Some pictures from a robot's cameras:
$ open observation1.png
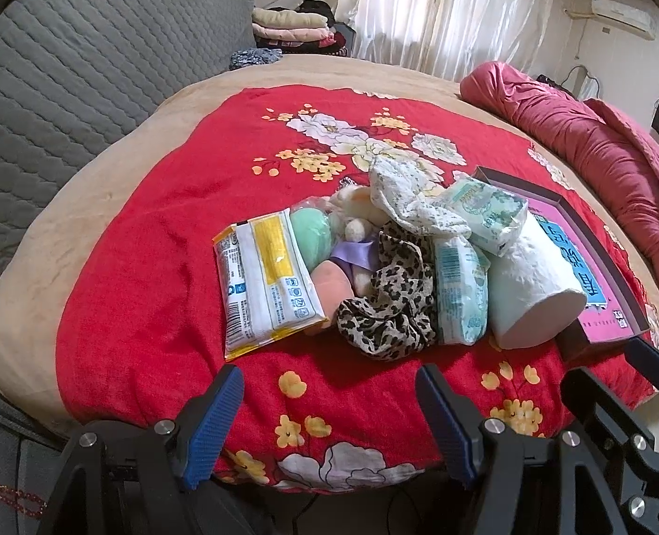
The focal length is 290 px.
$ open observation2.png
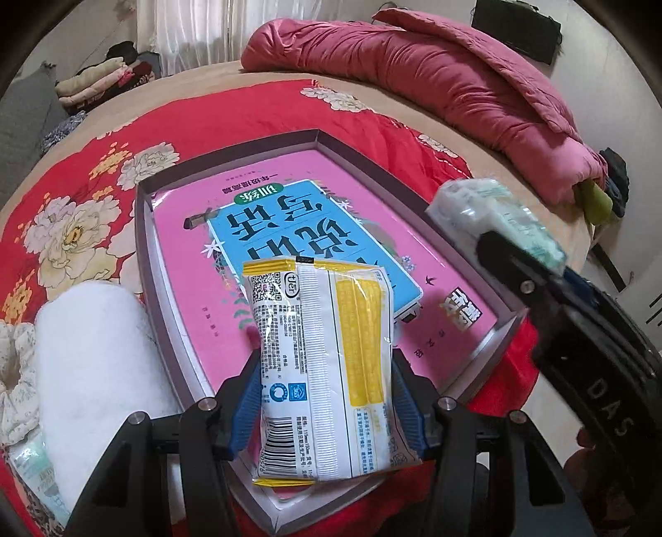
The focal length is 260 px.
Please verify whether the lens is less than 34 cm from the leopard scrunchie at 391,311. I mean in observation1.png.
Yes.
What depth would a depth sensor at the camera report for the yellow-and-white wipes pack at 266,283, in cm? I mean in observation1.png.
Looks like 19.5 cm.
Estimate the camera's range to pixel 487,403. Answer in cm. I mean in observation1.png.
Pixel 487,403 sits about 18.2 cm away.
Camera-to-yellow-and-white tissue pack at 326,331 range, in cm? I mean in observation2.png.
11.0 cm, roughly.
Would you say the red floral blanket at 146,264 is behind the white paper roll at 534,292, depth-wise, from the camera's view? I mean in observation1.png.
Yes.
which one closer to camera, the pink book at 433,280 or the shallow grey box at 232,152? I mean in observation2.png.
The pink book is in front.
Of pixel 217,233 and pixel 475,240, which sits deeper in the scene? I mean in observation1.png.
Pixel 217,233.
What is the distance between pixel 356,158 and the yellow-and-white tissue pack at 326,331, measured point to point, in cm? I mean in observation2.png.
They're about 21.7 cm apart.
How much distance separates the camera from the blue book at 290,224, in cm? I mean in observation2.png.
The blue book at 290,224 sits about 21.0 cm away.
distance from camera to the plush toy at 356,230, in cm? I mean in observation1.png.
21.3 cm from the camera.
